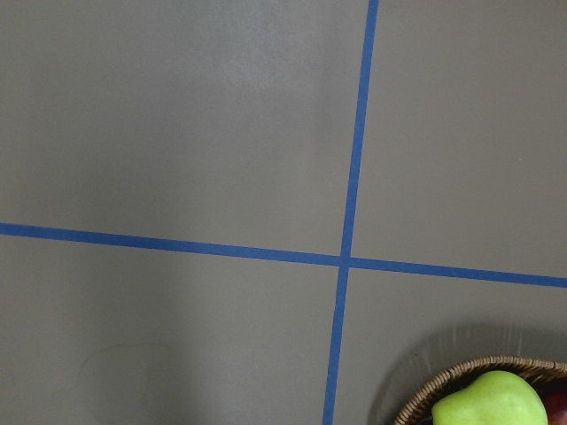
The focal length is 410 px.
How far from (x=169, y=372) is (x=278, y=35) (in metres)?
0.331

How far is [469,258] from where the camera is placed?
0.413m

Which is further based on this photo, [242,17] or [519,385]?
[242,17]

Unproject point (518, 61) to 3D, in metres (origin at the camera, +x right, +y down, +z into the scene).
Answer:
(0.245, -0.156, 0.425)

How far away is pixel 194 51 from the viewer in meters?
0.381

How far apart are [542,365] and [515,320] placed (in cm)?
5.5

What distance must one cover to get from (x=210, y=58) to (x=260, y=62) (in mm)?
47

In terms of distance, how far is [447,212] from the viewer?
1.348 feet

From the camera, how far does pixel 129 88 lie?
0.372 meters

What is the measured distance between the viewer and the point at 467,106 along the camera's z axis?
0.416 meters

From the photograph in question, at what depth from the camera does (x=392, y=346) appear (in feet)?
1.310

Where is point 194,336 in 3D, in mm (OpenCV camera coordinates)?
(-82, 115, 375)

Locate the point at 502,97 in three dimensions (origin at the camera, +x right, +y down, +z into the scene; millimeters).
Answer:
(226, -117, 422)

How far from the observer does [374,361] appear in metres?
0.397

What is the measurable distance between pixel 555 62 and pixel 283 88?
0.293m

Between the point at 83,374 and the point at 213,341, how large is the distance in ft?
0.383

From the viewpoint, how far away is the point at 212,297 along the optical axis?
0.378 m

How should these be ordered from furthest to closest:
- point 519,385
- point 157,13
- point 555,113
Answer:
1. point 555,113
2. point 157,13
3. point 519,385

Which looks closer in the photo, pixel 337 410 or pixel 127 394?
pixel 127 394

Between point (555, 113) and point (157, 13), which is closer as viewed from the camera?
point (157, 13)

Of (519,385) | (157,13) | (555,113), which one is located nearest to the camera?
(519,385)

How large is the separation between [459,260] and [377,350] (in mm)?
121

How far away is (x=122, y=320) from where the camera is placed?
1.204ft
